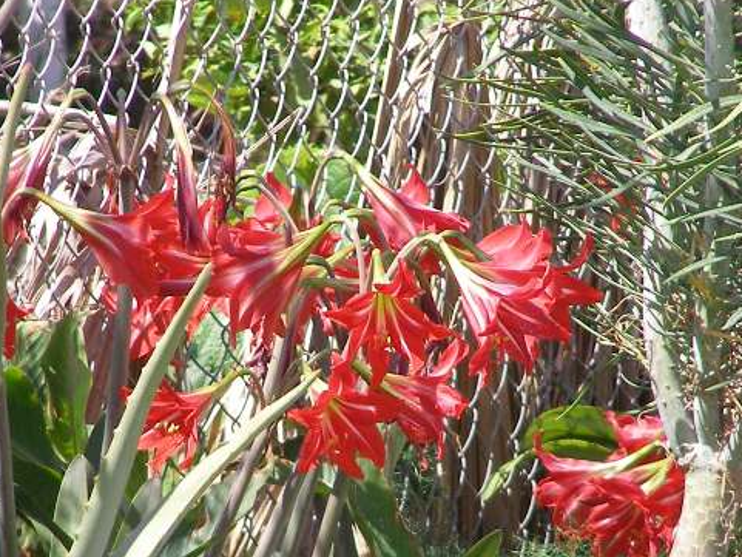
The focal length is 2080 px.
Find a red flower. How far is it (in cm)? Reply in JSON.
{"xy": [516, 292], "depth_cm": 192.6}
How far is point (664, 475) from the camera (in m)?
2.334
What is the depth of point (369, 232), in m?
2.041
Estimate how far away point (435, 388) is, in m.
1.980
